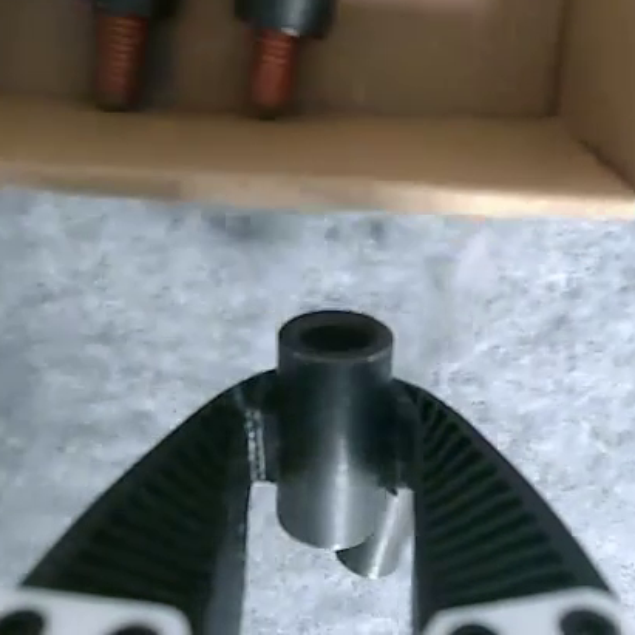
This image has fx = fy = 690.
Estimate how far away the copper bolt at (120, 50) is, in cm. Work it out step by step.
Physical size ≈ 1.7 cm
Edges: (119, 110), (122, 16)
Size in pixels = √((122 − 119)² + (110 − 16)²) = 94 px
Distance from the camera = focal length × physical size / size in pixels = 690 × 1.7 / 94 = 12.5 cm
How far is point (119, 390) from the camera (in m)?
0.170
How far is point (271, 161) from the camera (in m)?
0.106
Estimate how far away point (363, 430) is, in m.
0.109
